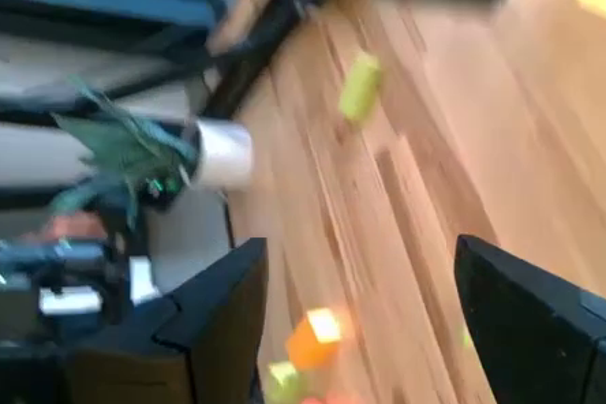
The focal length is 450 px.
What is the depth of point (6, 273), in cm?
48.1
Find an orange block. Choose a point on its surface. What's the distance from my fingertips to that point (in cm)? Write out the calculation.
Where the fingertips would meet: pixel (367, 255), depth ≈ 10.9 cm
Orange block: pixel (313, 341), depth ≈ 44.9 cm
Ahead = object depth - fingertip depth = 44.9 - 10.9 = 34.0 cm
Right of the fingertips ≈ -2.1 cm
Down from the fingertips ≈ 14.6 cm
Straight-line distance = √(ahead² + right² + down²) = √(34.0² + (-2.1)² + 14.6²) = 37.1 cm
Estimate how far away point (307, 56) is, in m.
0.54
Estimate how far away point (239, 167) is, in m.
0.63
